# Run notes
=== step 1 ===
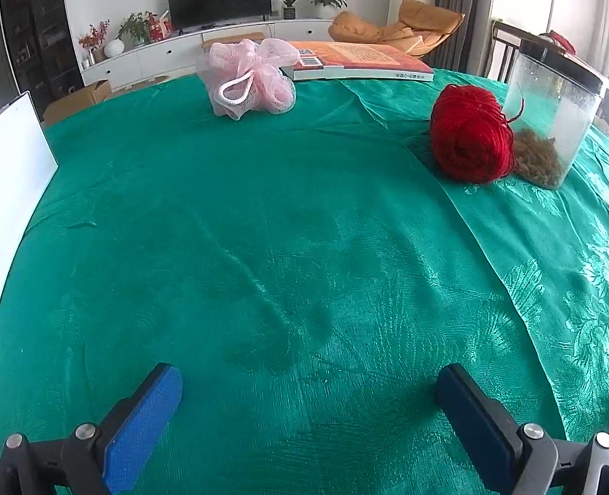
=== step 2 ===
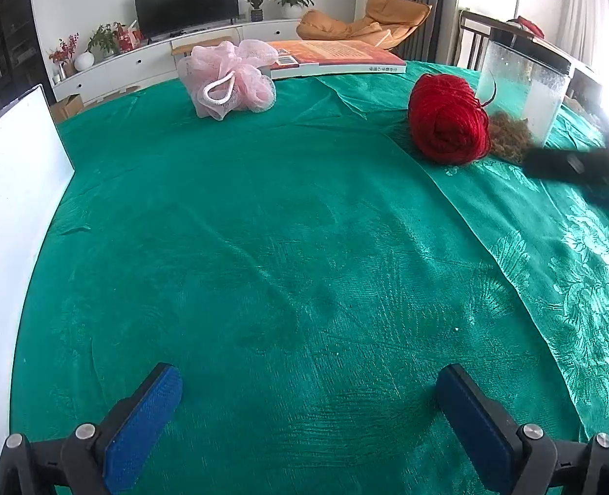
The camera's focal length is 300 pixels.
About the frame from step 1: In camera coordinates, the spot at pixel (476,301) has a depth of 5.1 inches.
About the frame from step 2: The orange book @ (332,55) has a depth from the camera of 14.2 inches.
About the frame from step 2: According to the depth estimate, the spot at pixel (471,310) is 5.0 inches from the camera.
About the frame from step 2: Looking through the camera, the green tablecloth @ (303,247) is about 6.0 inches away.
